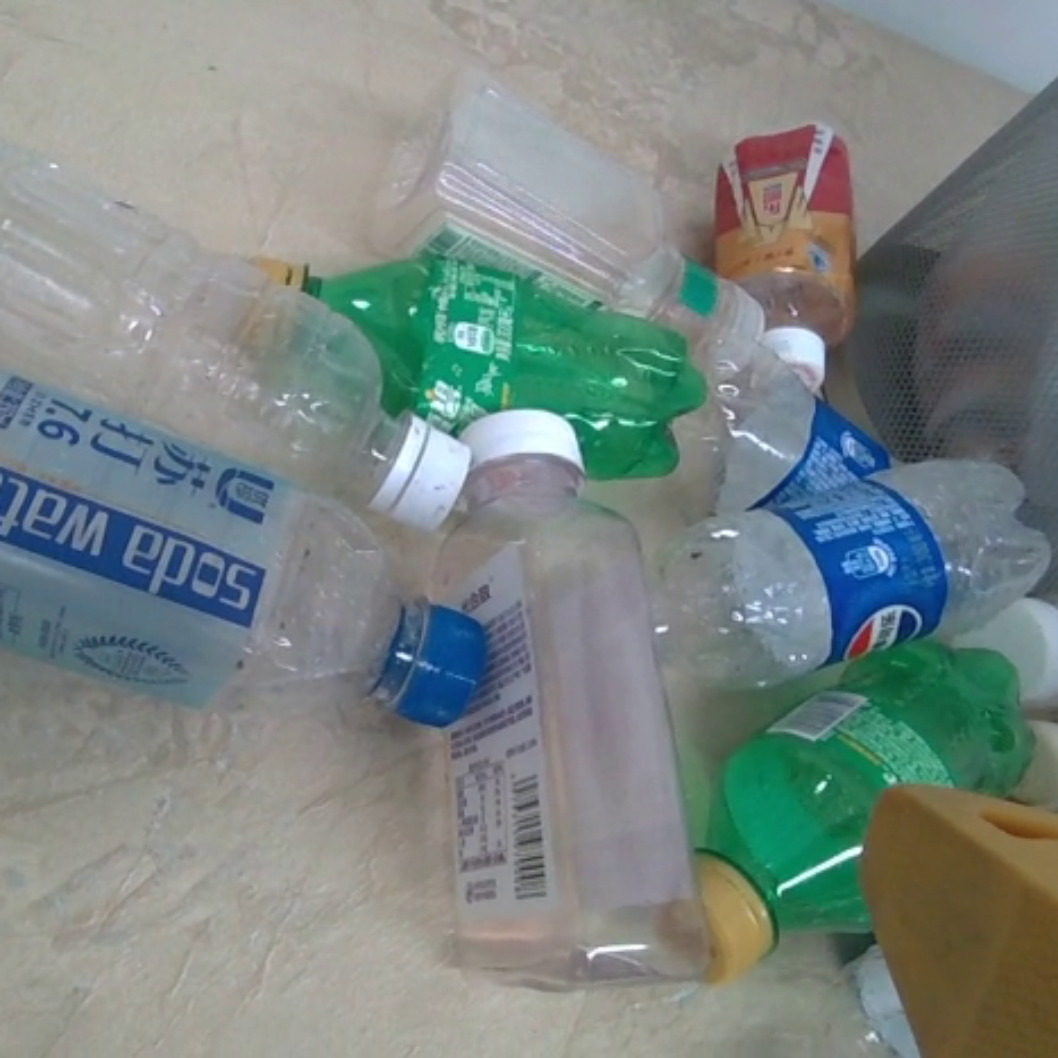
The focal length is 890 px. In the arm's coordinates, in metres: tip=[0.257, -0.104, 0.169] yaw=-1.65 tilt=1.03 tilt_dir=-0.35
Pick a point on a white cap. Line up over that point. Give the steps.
White cap: pixel (499, 436)
Where the gripper would land: (159, 933)
Error right in the image: about 0.073 m
Error up in the image: about 0.135 m
Image right, in the arm's axes = (cos(yaw), sin(yaw)) = (cos(-1.65), sin(-1.65)) = (-0.079, -0.997)
Image up, in the arm's axes = (-sin(yaw), cos(yaw)) = (0.997, -0.079)
Move = error right * image right + error up * image up = 0.073 * (-0.079, -0.997) + 0.135 * (0.997, -0.079) = (0.129, -0.083) m
New position = tip + move = (0.257, -0.104) + (0.129, -0.083) = (0.386, -0.187) m
Length of the move = sqrt(0.129^2 + (-0.083)^2) = 0.153 m
Lined up to begin with (within 0.02 m)? 0.153 >= 0.02, so no
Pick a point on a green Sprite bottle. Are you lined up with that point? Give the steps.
Green Sprite bottle: pixel (474, 340)
Where the gripper would land: (159, 933)
Error right in the image: about 0.069 m
Error up in the image: about 0.176 m
Image right, in the arm's axes = (cos(yaw), sin(yaw)) = (cos(-1.65), sin(-1.65)) = (-0.079, -0.997)
Image up, in the arm's axes = (-sin(yaw), cos(yaw)) = (0.997, -0.079)
Move = error right * image right + error up * image up = 0.069 * (-0.079, -0.997) + 0.176 * (0.997, -0.079) = (0.170, -0.083) m
New position = tip + move = (0.257, -0.104) + (0.170, -0.083) = (0.427, -0.187) m
Length of the move = sqrt(0.170^2 + (-0.083)^2) = 0.189 m
Lined up (within 0.02 m)? 0.189 >= 0.02, so no
